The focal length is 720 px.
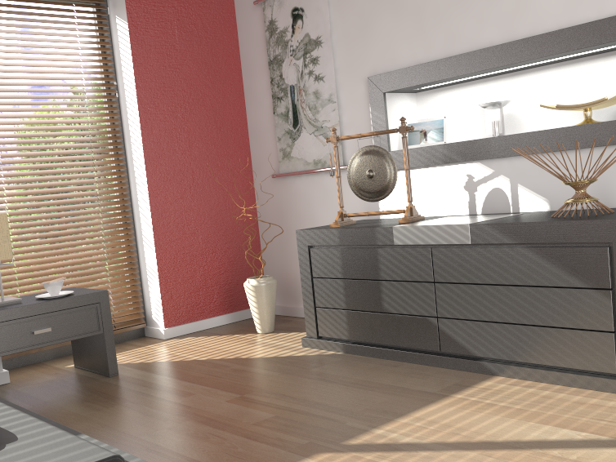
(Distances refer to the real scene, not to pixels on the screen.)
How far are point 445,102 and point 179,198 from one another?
5.47 ft

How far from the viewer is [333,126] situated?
4166 mm

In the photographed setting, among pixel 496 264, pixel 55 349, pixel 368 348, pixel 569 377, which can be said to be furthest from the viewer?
pixel 55 349

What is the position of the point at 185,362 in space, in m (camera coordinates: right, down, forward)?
(-0.62, 0.67, 3.63)

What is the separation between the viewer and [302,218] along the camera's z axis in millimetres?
4479

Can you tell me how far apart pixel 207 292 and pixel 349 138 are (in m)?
1.50

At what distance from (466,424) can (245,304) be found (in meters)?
2.54

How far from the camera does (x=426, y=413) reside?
98.9 inches

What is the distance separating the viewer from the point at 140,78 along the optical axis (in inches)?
167

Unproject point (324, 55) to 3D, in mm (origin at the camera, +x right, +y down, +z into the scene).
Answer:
(94, -995, 4151)

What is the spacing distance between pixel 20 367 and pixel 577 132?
3.05 meters

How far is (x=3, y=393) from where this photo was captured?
3.37 meters

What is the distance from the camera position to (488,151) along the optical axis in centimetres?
344

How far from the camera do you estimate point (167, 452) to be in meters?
2.36

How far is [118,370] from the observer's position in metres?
3.50

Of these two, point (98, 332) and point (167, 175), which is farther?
point (167, 175)

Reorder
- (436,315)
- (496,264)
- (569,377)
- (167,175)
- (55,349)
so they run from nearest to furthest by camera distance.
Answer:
(569,377) < (496,264) < (436,315) < (55,349) < (167,175)

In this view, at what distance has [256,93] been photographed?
4.67 m

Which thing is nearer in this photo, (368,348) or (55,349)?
(368,348)

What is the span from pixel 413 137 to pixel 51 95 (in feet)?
6.69

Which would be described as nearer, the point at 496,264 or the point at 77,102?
the point at 496,264

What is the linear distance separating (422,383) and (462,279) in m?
0.45

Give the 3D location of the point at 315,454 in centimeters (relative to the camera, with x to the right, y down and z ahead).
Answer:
(2, 69, 223)
